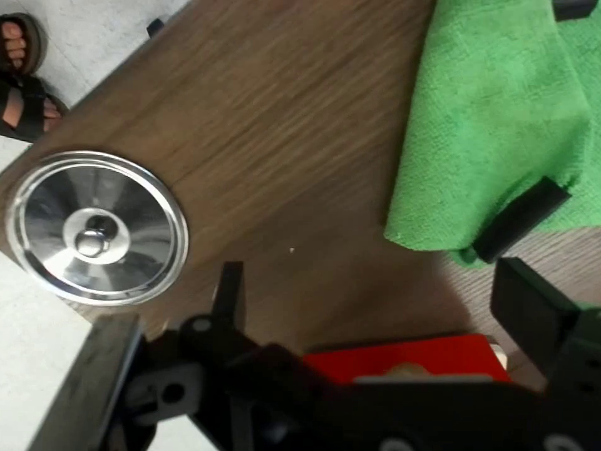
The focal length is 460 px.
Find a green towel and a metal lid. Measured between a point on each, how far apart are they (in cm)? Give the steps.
Green towel: pixel (550, 99), depth: about 20.3 cm
Metal lid: pixel (96, 226), depth: about 25.5 cm
Offset across the image: about 23.0 cm
Depth offset = 25.5 - 20.3 = 5.2 cm
Distance = sqrt(offset across the image^2 + depth offset^2) = sqrt(23.0^2 + 5.2^2) = 23.6 cm
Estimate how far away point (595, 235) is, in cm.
26.5
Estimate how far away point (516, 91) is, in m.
0.202
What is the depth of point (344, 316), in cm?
29.0
